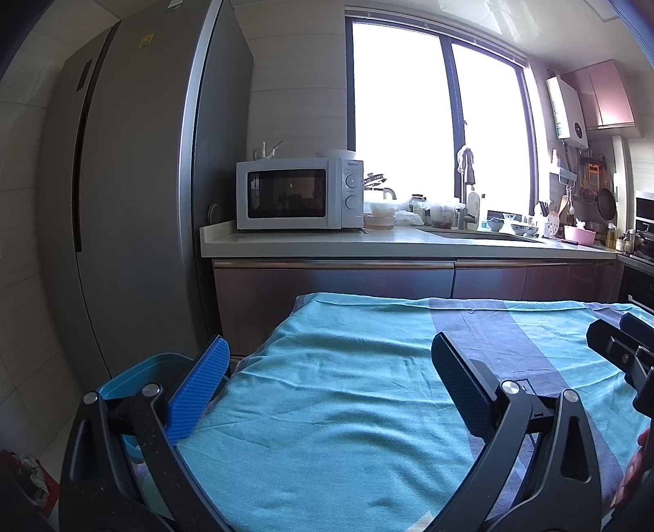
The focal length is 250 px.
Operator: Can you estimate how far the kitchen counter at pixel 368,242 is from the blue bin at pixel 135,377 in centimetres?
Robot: 62.8 centimetres.
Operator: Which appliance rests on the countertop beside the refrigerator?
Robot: The microwave.
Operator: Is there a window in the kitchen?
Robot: Yes, there is.
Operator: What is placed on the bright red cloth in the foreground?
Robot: The cloth in the foreground is not bright red; it is mainly turquoise blue with darker bluish-purple bands.
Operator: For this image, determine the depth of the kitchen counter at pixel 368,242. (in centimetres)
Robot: 68.3 centimetres.
